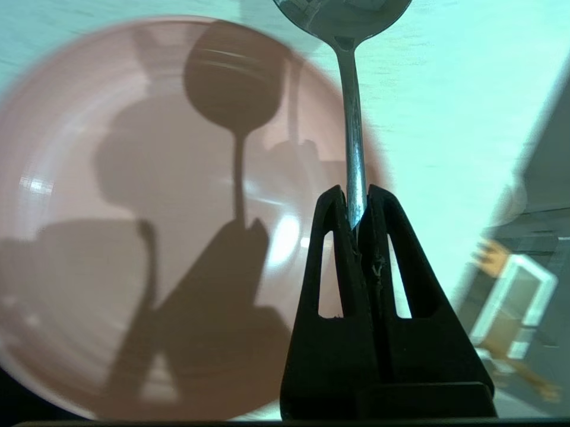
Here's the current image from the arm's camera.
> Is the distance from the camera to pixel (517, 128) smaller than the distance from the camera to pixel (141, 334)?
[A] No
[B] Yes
[A]
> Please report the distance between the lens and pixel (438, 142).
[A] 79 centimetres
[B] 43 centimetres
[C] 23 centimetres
[C]
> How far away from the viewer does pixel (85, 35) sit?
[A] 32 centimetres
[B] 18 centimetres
[B]
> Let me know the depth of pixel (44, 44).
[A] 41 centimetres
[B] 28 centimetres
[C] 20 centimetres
[C]
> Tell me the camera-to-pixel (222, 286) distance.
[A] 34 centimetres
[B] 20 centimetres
[B]
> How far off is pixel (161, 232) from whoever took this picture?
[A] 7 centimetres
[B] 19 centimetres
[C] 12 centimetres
[B]
